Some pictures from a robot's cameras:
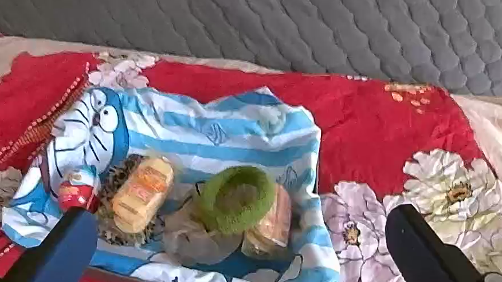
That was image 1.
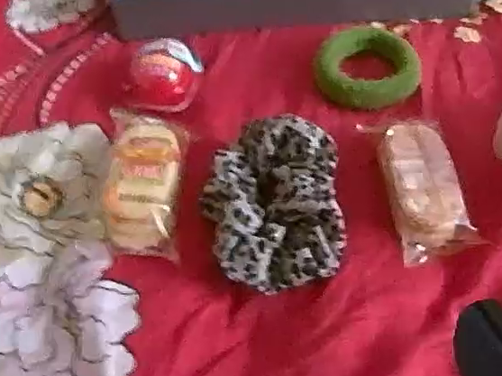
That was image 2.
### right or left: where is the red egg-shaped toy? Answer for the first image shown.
Left.

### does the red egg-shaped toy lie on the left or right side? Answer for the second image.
Left.

